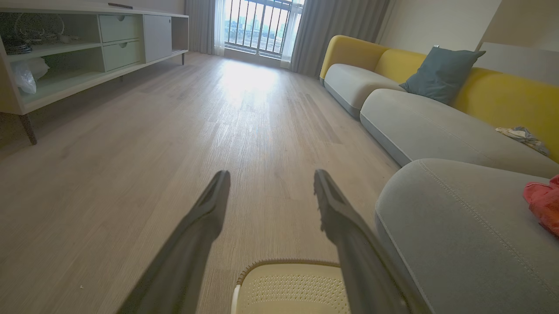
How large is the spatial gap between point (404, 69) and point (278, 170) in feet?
6.01

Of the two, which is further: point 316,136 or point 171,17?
point 171,17

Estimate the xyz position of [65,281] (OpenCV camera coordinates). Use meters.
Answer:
(-0.488, 0.301, 0.462)

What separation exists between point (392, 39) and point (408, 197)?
3.01 m

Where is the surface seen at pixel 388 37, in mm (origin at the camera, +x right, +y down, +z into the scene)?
(1544, -1600, 2953)

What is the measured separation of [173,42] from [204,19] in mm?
1253

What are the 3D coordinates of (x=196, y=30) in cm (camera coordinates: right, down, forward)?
(-113.4, -167.9, 293.3)

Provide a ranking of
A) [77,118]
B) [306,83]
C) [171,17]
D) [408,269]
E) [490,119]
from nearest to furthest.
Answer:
[408,269], [77,118], [490,119], [171,17], [306,83]

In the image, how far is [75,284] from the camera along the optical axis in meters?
0.46

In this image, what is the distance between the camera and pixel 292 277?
1.578ft

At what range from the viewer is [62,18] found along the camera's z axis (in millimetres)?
945

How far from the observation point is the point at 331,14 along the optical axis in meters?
3.02

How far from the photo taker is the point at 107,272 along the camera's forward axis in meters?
0.50

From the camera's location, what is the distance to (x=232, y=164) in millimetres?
969

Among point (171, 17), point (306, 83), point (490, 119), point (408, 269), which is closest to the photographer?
point (408, 269)

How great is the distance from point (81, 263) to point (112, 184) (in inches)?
11.83

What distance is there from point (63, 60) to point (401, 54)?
265.7cm

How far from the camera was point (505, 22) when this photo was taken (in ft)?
5.21

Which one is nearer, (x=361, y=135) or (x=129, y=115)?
(x=129, y=115)

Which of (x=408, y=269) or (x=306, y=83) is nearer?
(x=408, y=269)

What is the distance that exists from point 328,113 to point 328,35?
1.93m

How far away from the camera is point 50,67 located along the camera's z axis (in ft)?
3.34

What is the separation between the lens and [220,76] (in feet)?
7.20
